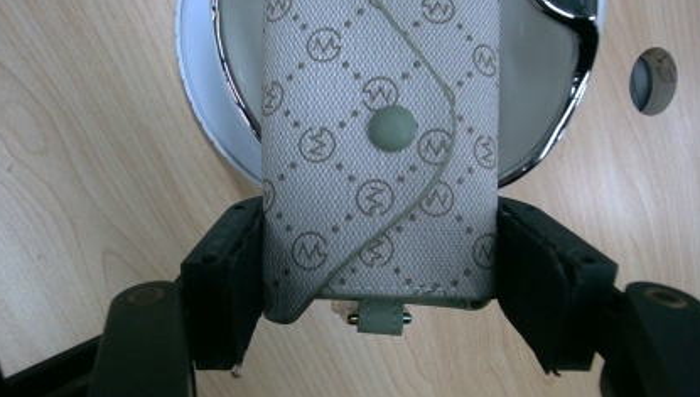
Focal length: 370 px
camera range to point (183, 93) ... 18.2 centimeters
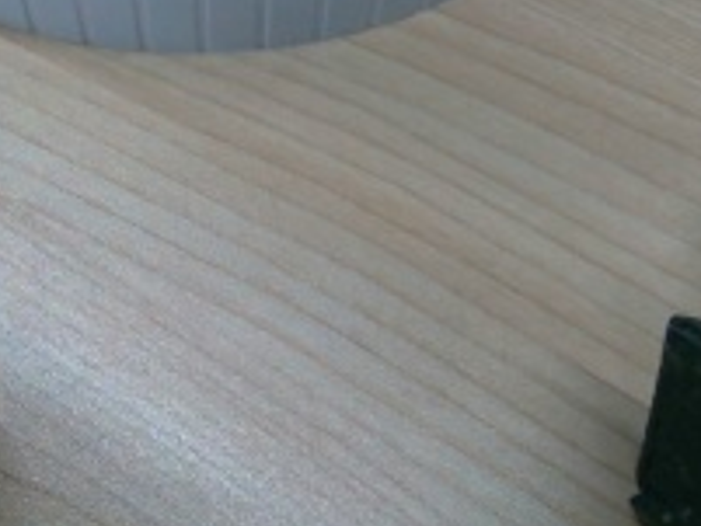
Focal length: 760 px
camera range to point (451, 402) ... 10.4 centimeters
